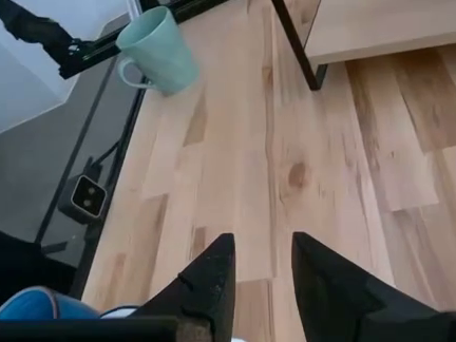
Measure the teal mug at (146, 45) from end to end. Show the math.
Actual span ≈ 11.9 cm
Edges: (133, 19), (170, 94)
Span in the image = sqrt((170 - 133)^2 + (94 - 19)^2) = 84 px
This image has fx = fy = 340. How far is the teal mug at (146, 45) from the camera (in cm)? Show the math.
Depth = focal length * actual span / span in the image = 340 * 11.9 / 84 = 48.2 cm
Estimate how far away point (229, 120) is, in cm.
43.1
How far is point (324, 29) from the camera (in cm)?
37.1
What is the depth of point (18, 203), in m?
2.391
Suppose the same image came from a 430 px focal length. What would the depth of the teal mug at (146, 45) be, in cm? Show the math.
Depth = focal length * actual span / span in the image = 430 * 11.9 / 84 = 60.9 cm
